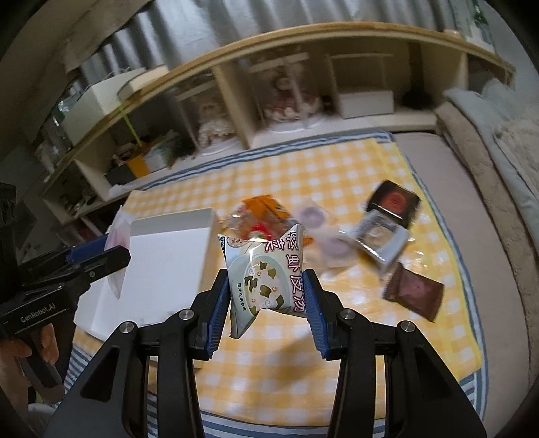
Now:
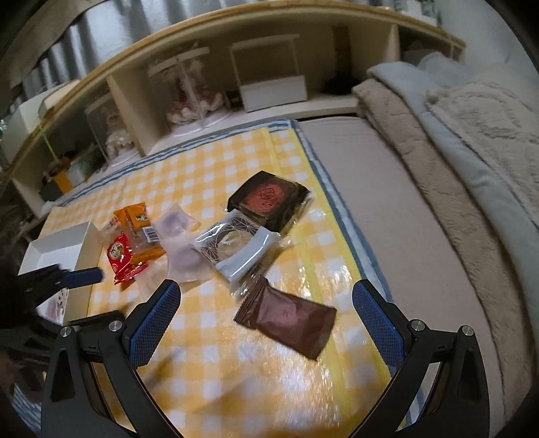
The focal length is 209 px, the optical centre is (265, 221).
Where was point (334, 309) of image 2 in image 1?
[443, 286]
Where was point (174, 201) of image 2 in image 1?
[304, 196]
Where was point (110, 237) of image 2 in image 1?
[240, 224]
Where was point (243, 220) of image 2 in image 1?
[384, 219]
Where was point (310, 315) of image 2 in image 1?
[432, 289]
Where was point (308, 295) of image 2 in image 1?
[428, 275]
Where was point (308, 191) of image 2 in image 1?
[420, 200]
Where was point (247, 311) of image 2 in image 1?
[391, 287]
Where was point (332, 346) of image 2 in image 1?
[441, 311]
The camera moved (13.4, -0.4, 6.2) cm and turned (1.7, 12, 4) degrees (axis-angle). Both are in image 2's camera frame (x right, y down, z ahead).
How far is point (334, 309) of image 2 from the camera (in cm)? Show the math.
Match in image 1: (443, 286)
Lens distortion: too large to triangulate
Depth by eye ≈ 17.0 cm
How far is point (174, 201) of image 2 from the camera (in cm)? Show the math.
Match in image 1: (304, 196)
Lens distortion: too large to triangulate
Depth by eye ≈ 30.7 cm
